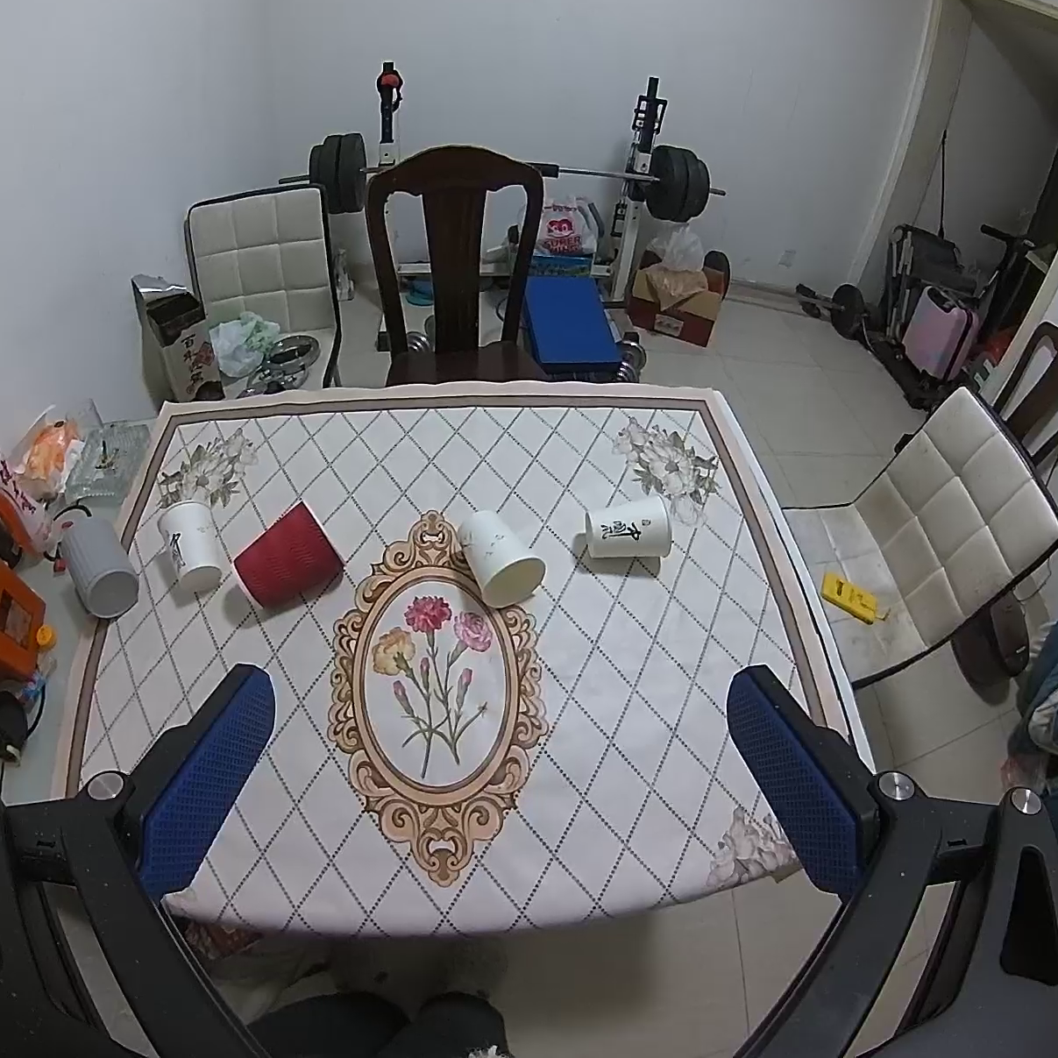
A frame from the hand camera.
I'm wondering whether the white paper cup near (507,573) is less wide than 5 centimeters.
nope
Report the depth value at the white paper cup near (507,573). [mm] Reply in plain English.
Relative to the camera, the white paper cup near (507,573) sits at a depth of 537 millimeters.
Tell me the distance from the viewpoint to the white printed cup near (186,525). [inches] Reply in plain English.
The depth of the white printed cup near (186,525) is 21.4 inches.
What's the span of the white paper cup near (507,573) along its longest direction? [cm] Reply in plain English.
At full length, the white paper cup near (507,573) measures close to 10.5 centimeters.
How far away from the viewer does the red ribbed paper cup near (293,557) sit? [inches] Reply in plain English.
From where the picture was taken, the red ribbed paper cup near (293,557) is about 20.8 inches away.
